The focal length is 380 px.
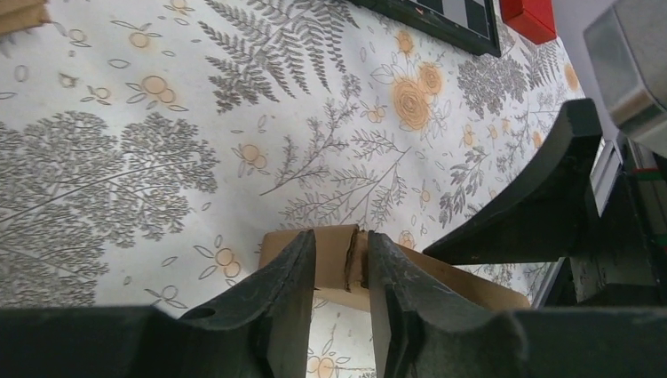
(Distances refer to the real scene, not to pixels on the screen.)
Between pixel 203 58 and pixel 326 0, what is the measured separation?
0.370 feet

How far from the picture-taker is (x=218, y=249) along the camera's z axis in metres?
0.203

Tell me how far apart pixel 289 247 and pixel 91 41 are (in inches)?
5.90

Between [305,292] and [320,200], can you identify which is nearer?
[305,292]

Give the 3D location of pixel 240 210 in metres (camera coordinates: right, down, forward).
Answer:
(-0.052, 0.012, 0.214)

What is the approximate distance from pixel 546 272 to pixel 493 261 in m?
0.236

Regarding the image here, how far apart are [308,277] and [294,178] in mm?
124

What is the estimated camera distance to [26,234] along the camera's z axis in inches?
6.26

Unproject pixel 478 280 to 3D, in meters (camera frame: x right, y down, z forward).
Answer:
(0.073, 0.046, 0.190)

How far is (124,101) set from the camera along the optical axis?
0.622 ft

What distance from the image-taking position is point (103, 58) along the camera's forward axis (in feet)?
0.616

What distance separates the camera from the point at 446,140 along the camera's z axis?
0.335 m

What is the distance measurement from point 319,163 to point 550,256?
14.6 centimetres

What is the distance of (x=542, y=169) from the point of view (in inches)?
6.24

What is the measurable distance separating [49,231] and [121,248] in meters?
0.028

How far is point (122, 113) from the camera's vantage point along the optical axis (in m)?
0.188

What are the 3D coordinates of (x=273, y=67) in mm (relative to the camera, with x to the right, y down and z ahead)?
(-38, -77, 244)

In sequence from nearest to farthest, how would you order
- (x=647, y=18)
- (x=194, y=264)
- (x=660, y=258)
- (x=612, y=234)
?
1. (x=647, y=18)
2. (x=660, y=258)
3. (x=612, y=234)
4. (x=194, y=264)

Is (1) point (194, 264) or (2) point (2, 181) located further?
(1) point (194, 264)

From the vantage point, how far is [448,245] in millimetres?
209

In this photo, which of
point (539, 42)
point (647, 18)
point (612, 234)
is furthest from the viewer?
point (539, 42)

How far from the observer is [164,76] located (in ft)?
0.667
